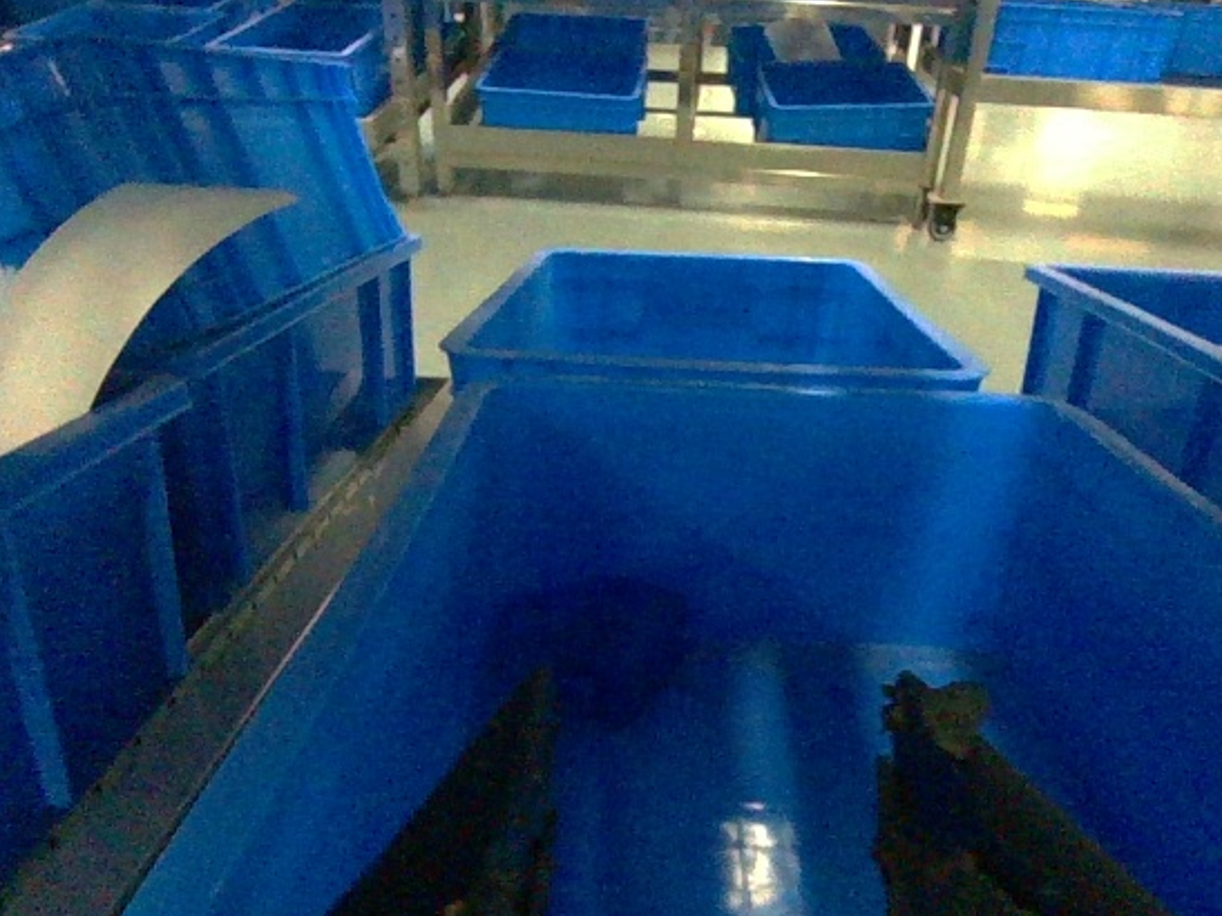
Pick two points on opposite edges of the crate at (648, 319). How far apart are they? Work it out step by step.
Physical span ~ 32.4 cm
Edge pixels: (468, 319), (921, 319)
Span in the image = 921 - 468 = 453 px
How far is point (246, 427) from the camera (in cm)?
57.0
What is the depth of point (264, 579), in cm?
57.9
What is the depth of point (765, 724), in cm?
47.6
